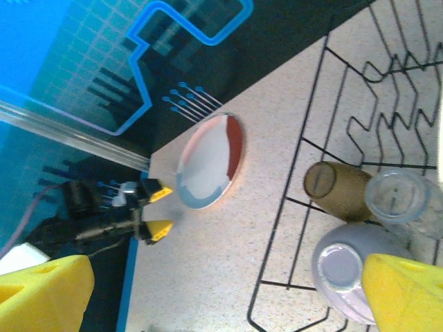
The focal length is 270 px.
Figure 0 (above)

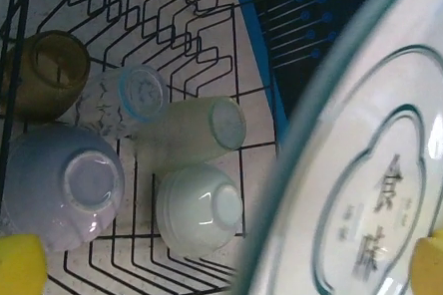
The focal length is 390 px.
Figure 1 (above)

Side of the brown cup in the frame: left.
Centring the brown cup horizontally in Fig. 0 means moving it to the left.
